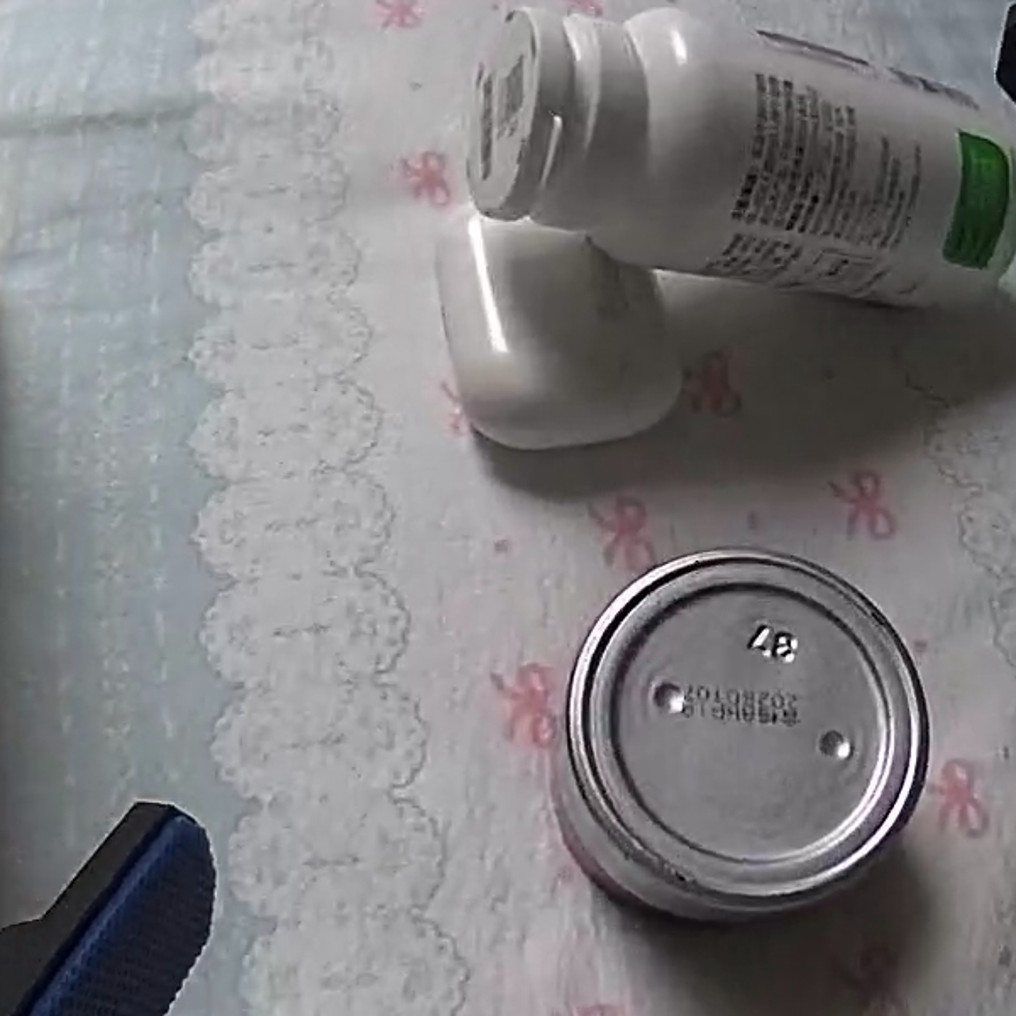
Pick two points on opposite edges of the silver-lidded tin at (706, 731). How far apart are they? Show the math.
Physical span ≈ 5.2 cm
Edges: (566, 704), (924, 773)
Apparent span = √((924 − 566)² + (773 − 704)²) = 365 px
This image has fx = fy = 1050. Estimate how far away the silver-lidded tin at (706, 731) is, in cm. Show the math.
Distance from the camera = focal length × physical span / apparent span = 1050 × 5.2 / 365 = 15.0 cm
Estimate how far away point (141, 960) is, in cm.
9.3
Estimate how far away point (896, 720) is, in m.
0.147
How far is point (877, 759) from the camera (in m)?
0.144
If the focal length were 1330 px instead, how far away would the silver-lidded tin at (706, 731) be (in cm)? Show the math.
Distance from the camera = focal length × physical span / apparent span = 1330 × 5.2 / 365 = 18.9 cm
